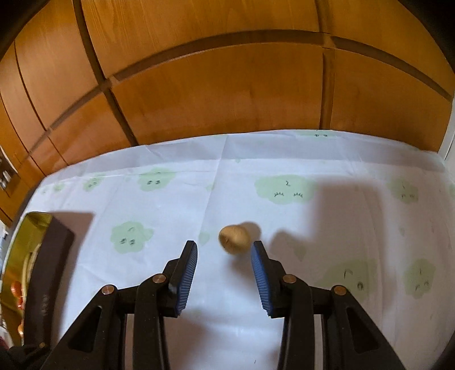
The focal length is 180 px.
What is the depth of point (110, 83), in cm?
23.2
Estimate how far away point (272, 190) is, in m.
0.19
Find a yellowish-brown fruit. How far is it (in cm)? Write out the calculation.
Position in the image: (235, 238)
Opposite edges: (219, 243), (249, 235)
Size in the image = sqrt((249 - 219)^2 + (243 - 235)^2) = 31 px
Actual size ≈ 2.7 cm
Distance = focal length * actual size / size in the image = 180 * 2.7 / 31 = 15.7 cm
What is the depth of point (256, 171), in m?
0.21
